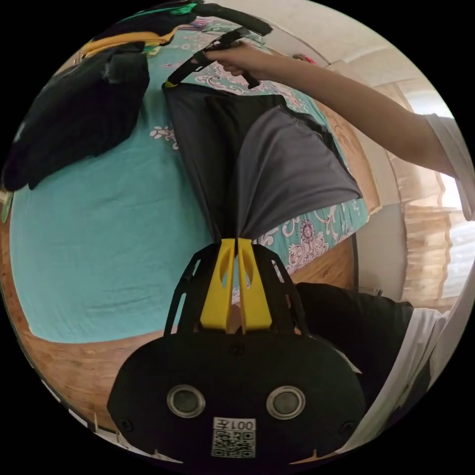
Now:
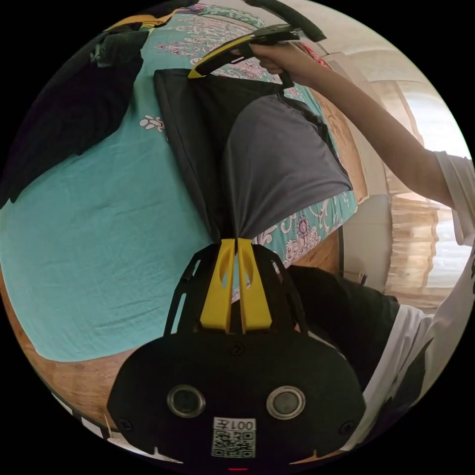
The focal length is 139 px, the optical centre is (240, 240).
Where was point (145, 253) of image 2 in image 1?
[144, 243]
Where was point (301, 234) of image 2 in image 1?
[305, 239]
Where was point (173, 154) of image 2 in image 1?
[177, 159]
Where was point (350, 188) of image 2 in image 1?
[359, 196]
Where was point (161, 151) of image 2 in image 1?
[166, 156]
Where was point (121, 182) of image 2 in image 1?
[131, 181]
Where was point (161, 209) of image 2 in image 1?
[162, 204]
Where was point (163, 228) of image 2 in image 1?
[162, 221]
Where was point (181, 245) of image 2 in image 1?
[178, 238]
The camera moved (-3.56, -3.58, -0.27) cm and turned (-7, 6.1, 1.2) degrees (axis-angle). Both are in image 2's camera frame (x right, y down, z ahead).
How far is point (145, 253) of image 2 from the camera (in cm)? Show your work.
In image 1: (144, 243)
Lens distortion: too large to triangulate
Depth ≈ 18.6 cm
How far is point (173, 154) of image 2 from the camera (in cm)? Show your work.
In image 1: (177, 159)
Lens distortion: too large to triangulate
Depth ≈ 20.7 cm
